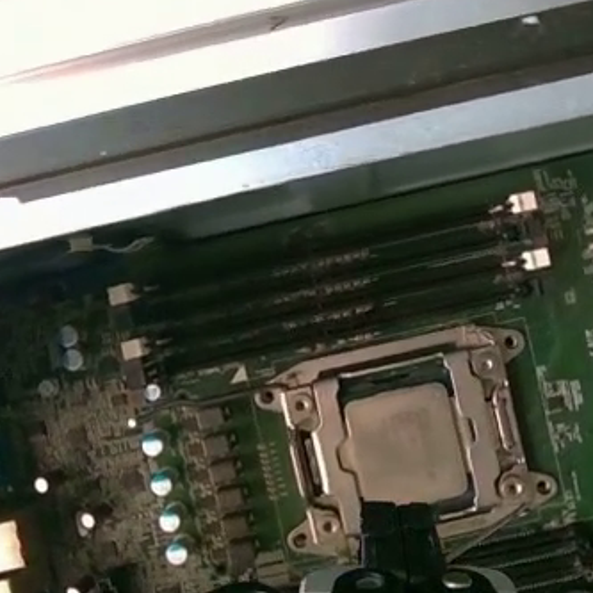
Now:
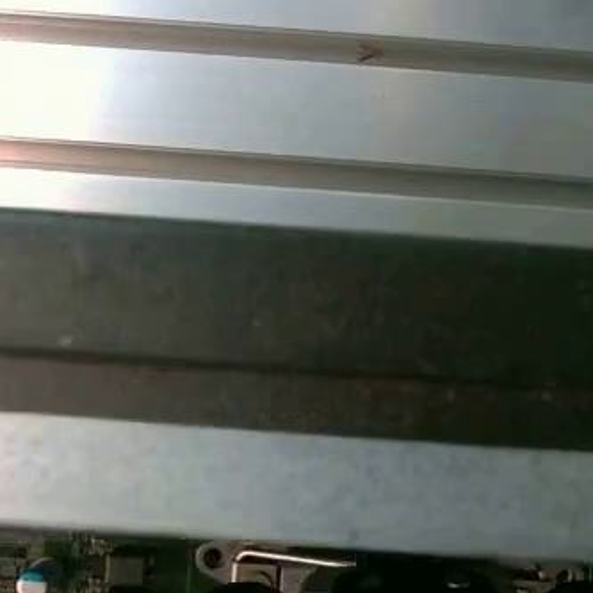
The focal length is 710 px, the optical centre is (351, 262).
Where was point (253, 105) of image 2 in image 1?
[204, 85]
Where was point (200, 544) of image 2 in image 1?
[255, 389]
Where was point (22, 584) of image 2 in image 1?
[146, 445]
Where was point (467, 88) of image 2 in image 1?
[353, 24]
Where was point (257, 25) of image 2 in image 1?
[189, 26]
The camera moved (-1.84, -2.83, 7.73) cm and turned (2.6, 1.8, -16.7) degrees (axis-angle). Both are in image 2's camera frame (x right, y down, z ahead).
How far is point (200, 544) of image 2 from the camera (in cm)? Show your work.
In image 1: (255, 389)
Lens distortion: small
With the camera's turn undone = (255, 389) rotated by (-2.6, -1.8, 16.7) degrees = (194, 386)
Parallax in y = 386 - 544 = -158 px
Pixels from centre = 386 - 262 = 124 px
Depth = (focal length * move down - pixels from centre * move ahead) / parallax = (710 * (-2.83) - 124 * 7.73) / (-158) = (-2009.3 - 958.52) / (-158) = -2967.82 / (-158) = 18.8 cm
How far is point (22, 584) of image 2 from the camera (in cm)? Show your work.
In image 1: (146, 445)
Lens distortion: small
With the camera's turn undone = (146, 445) rotated by (-2.6, -1.8, 16.7) degrees = (70, 410)
Parallax in y = 410 - 584 = -174 px
Pixels from centre = 410 - 262 = 148 px
Depth = (focal length * move down - pixels from centre * move ahead) / parallax = (710 * (-2.83) - 148 * 7.73) / (-174) = (-2009.3 - 1144.04) / (-174) = -3153.34 / (-174) = 18.1 cm
